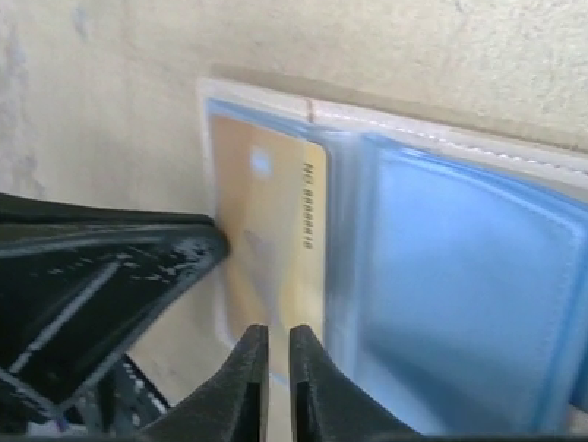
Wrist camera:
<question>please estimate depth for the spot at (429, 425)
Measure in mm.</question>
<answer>145 millimetres</answer>
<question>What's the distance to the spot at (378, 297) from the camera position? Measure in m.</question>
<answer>0.151 metres</answer>
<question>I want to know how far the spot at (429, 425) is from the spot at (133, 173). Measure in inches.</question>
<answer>7.1 inches</answer>
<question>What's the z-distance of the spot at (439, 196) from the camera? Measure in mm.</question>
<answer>130 millimetres</answer>
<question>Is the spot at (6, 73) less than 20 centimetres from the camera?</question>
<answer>no</answer>
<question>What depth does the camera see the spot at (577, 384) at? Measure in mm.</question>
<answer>114 millimetres</answer>
